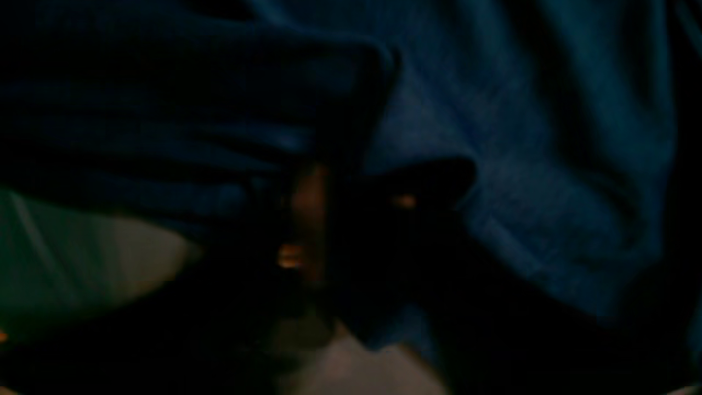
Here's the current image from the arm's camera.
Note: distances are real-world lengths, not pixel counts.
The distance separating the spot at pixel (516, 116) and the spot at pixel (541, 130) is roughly 0.4in.
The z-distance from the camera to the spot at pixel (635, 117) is 4.4in.
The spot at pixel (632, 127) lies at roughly 4.4in from the camera.
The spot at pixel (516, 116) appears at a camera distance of 4.5in.
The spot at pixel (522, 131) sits 4.5in from the camera.
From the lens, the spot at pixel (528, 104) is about 4.5in away.
